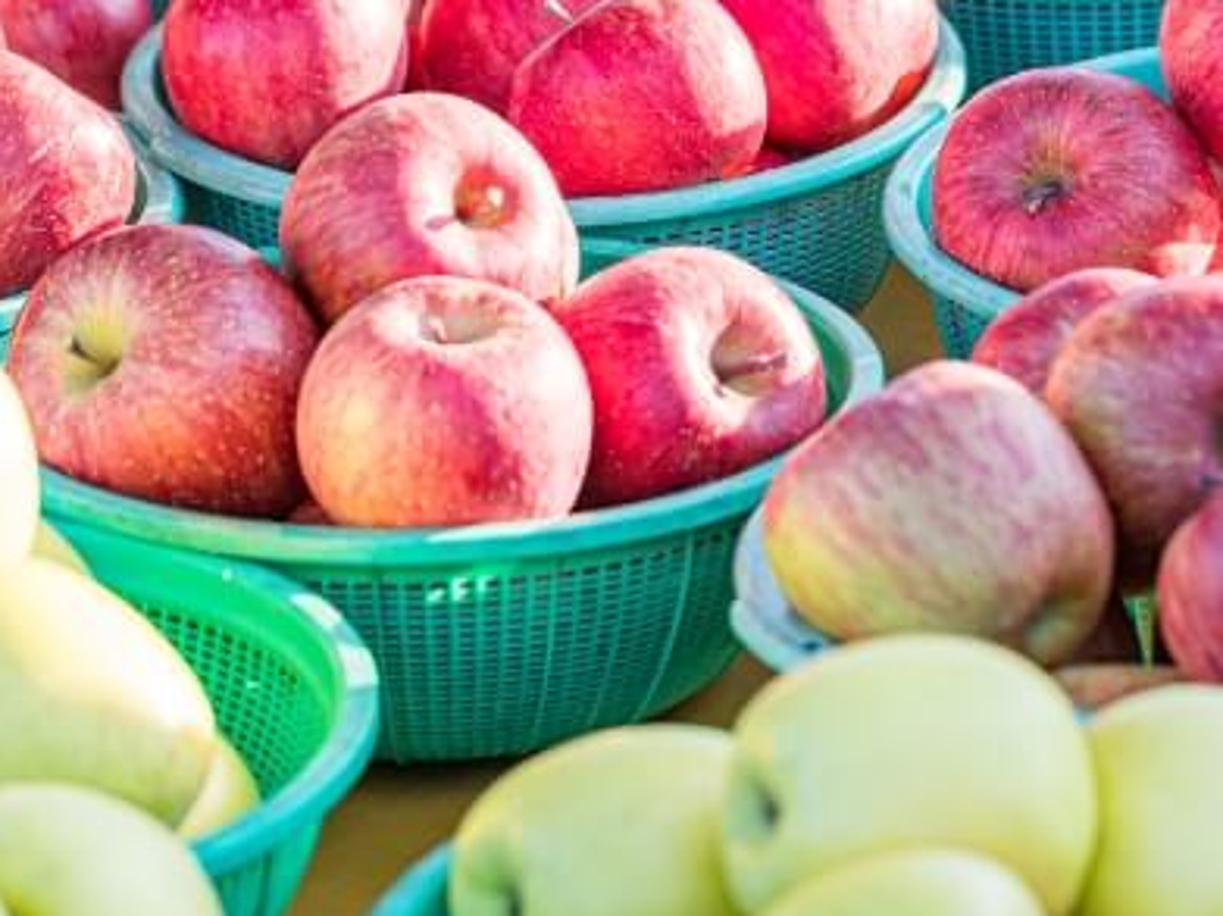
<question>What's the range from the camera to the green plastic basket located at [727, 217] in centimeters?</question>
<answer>around 152 centimeters</answer>
